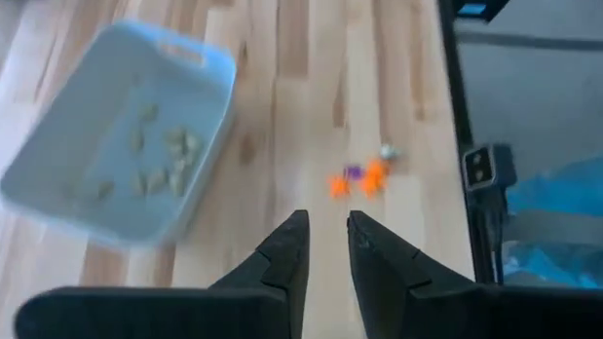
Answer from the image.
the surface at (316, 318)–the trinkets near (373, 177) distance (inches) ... 6
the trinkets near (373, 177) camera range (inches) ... 14
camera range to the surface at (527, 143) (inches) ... 53
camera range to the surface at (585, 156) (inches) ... 53
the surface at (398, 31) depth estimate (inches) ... 17
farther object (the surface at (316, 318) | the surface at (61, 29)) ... surface at (61, 29)
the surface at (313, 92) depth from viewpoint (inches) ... 15
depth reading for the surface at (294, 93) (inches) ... 15
